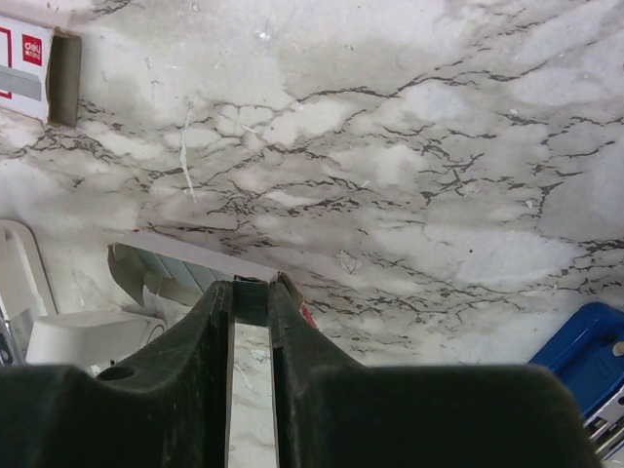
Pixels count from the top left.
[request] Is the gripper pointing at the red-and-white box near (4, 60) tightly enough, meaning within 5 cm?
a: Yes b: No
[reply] b
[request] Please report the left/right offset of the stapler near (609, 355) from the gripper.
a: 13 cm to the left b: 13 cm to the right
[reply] b
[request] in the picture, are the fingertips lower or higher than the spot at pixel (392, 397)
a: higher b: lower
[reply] a
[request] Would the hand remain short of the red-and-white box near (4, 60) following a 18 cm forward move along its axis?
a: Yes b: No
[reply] b
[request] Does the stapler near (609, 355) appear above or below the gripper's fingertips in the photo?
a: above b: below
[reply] b
